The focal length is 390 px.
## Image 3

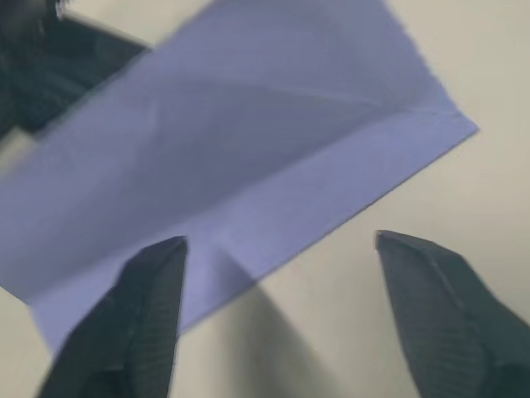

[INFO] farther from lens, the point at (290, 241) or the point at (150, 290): The point at (290, 241).
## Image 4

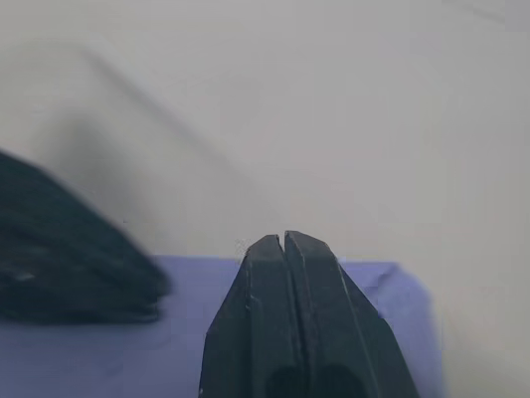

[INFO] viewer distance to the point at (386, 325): 6.6cm.
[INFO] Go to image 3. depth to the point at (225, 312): 11.0cm.
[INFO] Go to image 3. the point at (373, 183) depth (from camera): 11.4cm.
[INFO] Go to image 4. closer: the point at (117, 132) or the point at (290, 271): The point at (290, 271).
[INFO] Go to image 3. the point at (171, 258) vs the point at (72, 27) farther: The point at (72, 27).
